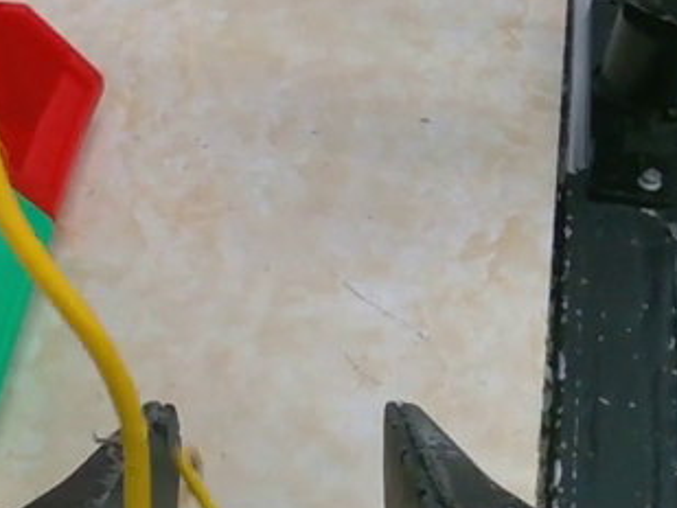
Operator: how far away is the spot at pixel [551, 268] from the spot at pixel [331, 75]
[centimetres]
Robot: 20.0 centimetres
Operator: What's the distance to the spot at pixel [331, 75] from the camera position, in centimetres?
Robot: 64.0 centimetres
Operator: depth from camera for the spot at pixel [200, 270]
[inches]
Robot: 20.7 inches
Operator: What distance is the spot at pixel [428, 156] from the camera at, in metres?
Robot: 0.597 metres
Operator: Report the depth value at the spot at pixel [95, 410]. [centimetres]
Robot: 46.5 centimetres
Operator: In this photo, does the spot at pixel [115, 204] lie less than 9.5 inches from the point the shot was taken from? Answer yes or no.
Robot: no
